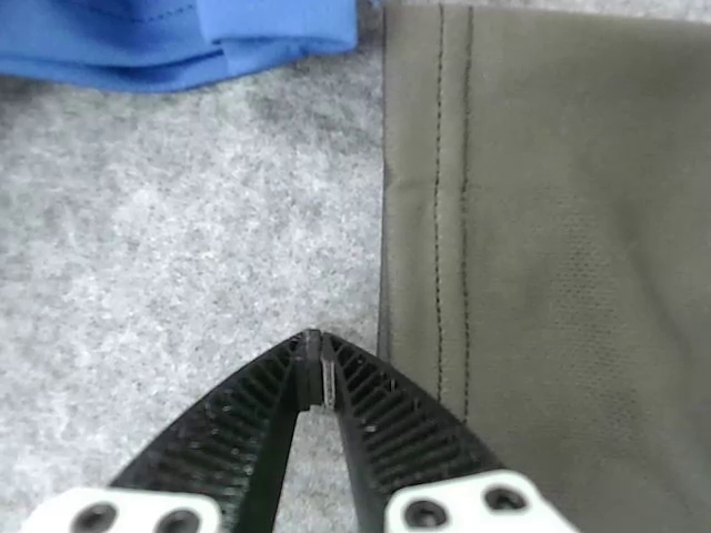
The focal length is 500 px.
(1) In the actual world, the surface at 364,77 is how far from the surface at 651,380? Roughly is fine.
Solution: about 10 cm
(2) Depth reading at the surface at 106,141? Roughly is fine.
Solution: about 12 cm
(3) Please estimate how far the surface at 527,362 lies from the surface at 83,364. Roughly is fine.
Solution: about 11 cm
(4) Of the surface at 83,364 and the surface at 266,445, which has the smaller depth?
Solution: the surface at 266,445
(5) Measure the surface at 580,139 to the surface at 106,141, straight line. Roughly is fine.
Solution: about 11 cm
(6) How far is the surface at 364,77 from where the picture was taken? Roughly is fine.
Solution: about 12 cm
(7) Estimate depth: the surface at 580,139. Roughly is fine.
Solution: about 12 cm
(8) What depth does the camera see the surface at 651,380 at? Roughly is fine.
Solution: about 12 cm
